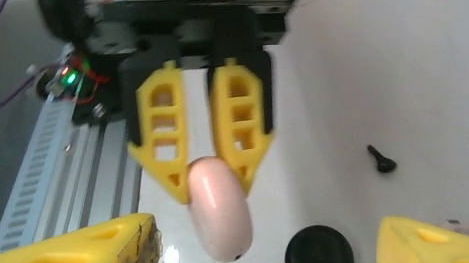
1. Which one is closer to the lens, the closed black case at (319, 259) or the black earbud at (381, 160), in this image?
The closed black case.
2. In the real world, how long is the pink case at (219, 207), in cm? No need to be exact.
5 cm.
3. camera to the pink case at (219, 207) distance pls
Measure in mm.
162 mm.
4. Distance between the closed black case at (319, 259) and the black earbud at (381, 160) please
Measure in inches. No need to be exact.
4 in.
